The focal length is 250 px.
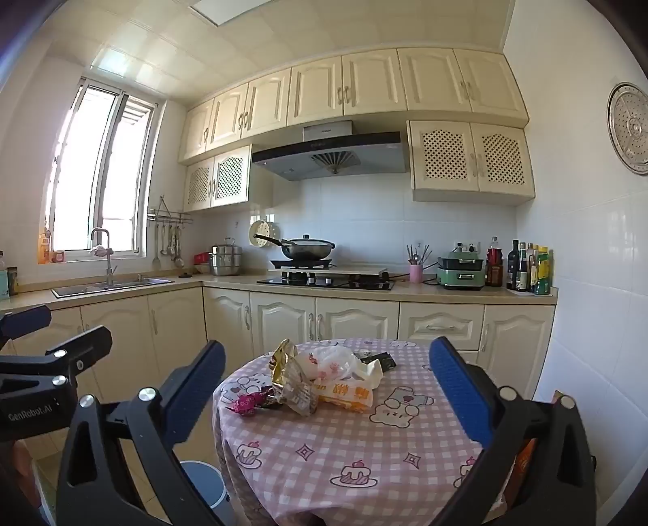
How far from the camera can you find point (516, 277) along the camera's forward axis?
3.489 ft

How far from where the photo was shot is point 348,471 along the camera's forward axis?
238mm

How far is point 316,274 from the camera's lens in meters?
1.489

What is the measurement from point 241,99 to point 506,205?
209.5cm

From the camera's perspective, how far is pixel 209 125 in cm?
164.4

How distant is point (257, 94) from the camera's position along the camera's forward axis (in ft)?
4.822

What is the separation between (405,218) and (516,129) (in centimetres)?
101.8

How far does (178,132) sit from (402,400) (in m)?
2.501

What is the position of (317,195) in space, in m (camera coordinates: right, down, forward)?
(-0.067, -0.569, 1.832)

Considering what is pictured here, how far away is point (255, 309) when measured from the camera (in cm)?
138.3

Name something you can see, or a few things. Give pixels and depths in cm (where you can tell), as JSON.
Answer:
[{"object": "orange-printed packet", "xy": [348, 395], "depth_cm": 38.0}, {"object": "clear plastic bag", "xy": [333, 361]}, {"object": "round table", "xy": [365, 453], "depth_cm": 27.2}, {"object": "pink foil wrapper", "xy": [246, 404], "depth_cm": 34.6}]

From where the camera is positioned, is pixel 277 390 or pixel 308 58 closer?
pixel 277 390

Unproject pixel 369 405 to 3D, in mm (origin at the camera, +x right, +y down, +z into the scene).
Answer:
(71, 225, 371)

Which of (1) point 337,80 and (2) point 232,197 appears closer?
(1) point 337,80

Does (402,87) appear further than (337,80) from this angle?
No

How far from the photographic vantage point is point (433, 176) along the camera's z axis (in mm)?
1249

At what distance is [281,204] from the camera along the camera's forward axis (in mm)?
1944

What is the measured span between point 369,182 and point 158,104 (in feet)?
6.740
